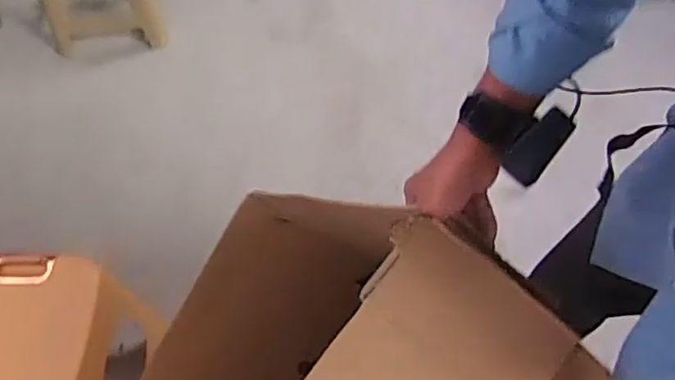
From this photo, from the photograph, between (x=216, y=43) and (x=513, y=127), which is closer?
(x=513, y=127)

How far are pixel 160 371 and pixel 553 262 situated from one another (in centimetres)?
71.1

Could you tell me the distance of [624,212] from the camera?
0.619m

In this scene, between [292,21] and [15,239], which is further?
[292,21]

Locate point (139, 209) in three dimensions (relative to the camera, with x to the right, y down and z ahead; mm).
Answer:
(-593, 58, 1768)

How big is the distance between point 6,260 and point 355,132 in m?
0.999

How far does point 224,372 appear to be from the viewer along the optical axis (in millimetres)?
1122

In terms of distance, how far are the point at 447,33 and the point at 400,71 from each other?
0.197 metres

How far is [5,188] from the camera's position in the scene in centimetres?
164.1

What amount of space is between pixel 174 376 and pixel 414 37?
4.115 feet

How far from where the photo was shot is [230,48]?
1874mm

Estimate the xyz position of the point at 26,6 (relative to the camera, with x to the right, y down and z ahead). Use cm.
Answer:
(-104.9, -61.8, 199.1)

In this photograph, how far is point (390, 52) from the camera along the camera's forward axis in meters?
1.848

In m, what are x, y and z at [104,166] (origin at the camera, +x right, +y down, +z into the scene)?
(-0.695, -0.070, 1.759)

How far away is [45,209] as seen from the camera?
1681 millimetres

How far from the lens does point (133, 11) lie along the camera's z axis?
183.6 cm

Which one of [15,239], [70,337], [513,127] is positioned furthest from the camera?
[15,239]

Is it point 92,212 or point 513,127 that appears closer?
point 513,127

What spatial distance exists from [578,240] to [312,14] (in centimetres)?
127.1

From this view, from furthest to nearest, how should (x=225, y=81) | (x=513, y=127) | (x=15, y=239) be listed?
(x=225, y=81) → (x=15, y=239) → (x=513, y=127)

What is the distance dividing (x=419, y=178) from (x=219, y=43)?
4.766 feet

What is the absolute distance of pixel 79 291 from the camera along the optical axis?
990 millimetres

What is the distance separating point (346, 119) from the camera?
1759mm
